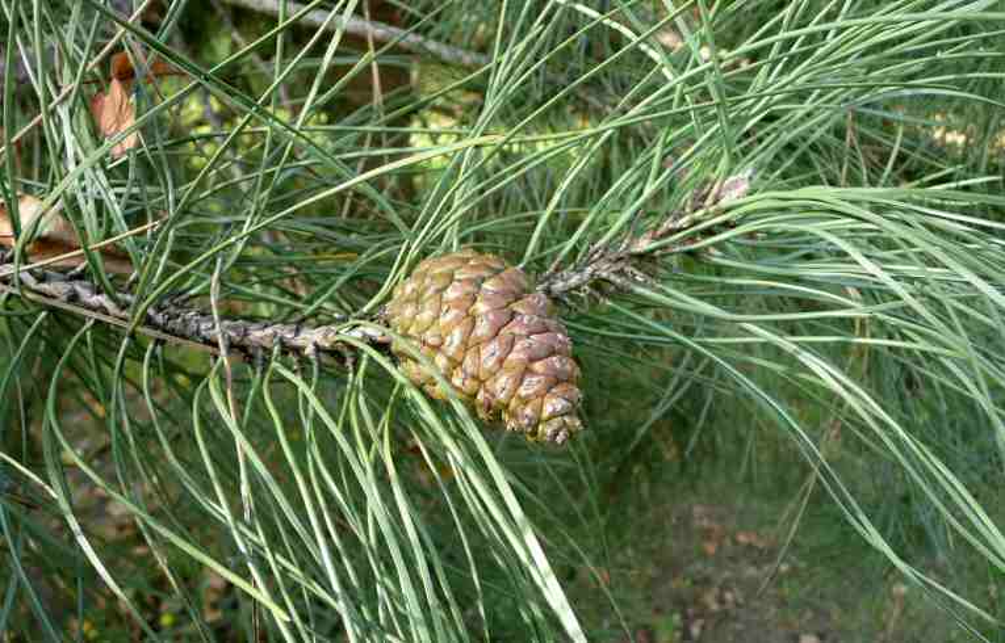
farther object (the brown pine cone located at (489, 343) | the withered leaf located at (114, 116)):
withered leaf
the brown pine cone located at (489, 343) width (real) (centimetres):
5.1
max dimension of the brown pine cone located at (489, 343) (centimetres):
8.1
dist the withered leaf located at (114, 116) to the brown pine cone located at (489, 343) (centimetres):
20.7
